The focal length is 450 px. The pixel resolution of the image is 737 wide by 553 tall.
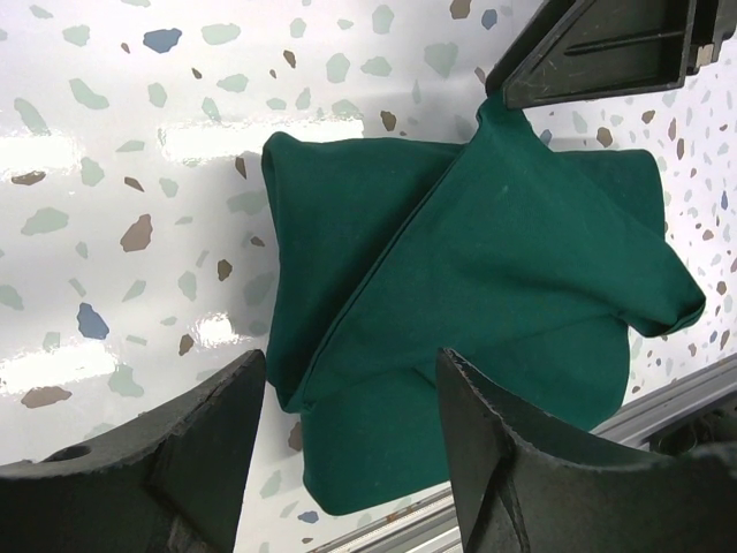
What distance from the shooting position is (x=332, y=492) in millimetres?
249

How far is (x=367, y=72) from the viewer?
28.5 cm

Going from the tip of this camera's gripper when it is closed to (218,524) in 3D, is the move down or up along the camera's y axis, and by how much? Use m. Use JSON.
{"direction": "down", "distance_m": 0.030}

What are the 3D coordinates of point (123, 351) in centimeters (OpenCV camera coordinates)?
(-13.9, 4.0, 24.6)

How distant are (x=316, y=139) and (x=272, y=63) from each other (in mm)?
49

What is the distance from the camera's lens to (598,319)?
31.9 cm

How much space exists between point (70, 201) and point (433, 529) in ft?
1.146

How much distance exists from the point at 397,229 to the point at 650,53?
5.84 inches

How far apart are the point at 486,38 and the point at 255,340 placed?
0.265 m

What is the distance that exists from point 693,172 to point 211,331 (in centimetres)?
48.4

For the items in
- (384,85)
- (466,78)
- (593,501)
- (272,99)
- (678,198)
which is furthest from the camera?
(678,198)

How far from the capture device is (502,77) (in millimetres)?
255

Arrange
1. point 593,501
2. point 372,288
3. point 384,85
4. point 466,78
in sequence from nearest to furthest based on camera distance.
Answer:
1. point 593,501
2. point 372,288
3. point 384,85
4. point 466,78

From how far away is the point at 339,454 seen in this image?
0.811ft

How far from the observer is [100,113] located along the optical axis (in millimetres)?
225

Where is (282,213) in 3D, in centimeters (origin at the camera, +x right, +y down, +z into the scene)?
(-4.3, -3.0, 20.5)

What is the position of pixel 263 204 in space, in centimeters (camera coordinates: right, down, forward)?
(-6.7, -4.5, 26.8)

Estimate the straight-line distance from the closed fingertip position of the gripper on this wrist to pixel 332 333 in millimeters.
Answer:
61

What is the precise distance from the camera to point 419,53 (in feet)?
0.980

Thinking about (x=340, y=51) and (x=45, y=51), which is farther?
(x=340, y=51)

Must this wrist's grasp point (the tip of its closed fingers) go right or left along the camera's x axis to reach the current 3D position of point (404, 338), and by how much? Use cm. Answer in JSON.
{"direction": "right", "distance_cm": 2.2}

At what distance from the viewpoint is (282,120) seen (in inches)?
10.46

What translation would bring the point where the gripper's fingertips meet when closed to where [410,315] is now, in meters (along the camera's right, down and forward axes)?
(0.025, -0.007, 0.074)

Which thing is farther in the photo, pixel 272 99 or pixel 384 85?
pixel 384 85

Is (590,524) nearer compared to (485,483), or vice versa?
(590,524)

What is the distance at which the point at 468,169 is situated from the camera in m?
0.221

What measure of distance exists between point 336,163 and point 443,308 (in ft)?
0.294
